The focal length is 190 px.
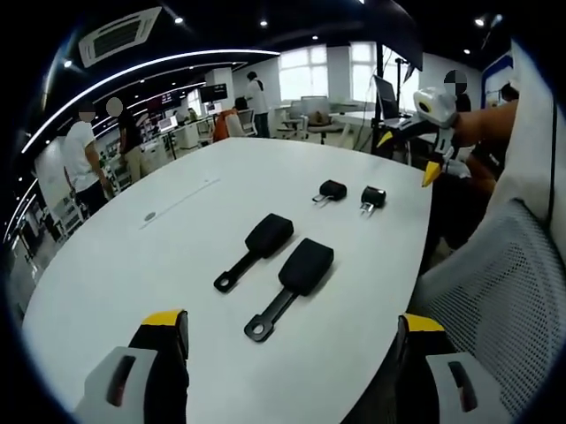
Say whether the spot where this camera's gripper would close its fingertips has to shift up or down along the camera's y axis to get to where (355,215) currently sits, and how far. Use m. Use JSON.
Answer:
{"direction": "up", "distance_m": 0.078}

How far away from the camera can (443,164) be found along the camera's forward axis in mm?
240

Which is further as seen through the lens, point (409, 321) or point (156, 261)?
point (156, 261)

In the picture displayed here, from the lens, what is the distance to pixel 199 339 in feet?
0.572

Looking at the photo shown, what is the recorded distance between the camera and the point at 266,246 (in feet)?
0.902

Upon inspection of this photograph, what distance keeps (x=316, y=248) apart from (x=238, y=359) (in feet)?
0.568

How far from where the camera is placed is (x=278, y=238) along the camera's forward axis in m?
0.288

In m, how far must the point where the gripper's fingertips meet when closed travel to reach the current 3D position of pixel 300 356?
0.098

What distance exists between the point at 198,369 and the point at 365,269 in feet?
0.842

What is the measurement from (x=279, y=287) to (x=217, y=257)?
0.372 feet

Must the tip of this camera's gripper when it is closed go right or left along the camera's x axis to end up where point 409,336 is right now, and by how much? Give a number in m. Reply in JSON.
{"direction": "right", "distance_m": 0.055}

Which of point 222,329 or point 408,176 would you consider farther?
point 408,176

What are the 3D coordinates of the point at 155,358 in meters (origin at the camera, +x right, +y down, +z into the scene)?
(-0.054, 0.054, 0.046)

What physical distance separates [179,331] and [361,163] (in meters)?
0.638

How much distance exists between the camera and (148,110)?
12.683ft

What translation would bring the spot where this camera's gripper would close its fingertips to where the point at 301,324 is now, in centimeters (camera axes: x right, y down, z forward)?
(1.0, 5.8, 8.1)

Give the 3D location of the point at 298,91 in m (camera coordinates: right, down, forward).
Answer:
(0.220, -3.415, 3.895)

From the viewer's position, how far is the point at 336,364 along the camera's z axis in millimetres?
155

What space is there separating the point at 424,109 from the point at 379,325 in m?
0.368

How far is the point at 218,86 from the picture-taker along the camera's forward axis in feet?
8.006

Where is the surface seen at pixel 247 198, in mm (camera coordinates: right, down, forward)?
(-97, -60, 415)

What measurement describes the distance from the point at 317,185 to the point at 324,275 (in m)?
0.268

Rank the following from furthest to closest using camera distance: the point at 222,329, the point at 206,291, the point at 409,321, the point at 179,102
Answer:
the point at 179,102
the point at 206,291
the point at 222,329
the point at 409,321

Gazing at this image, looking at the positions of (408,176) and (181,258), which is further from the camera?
(408,176)

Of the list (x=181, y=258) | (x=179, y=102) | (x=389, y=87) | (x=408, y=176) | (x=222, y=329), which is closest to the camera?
(x=222, y=329)

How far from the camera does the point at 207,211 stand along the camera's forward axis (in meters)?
0.382

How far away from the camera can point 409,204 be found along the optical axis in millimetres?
373
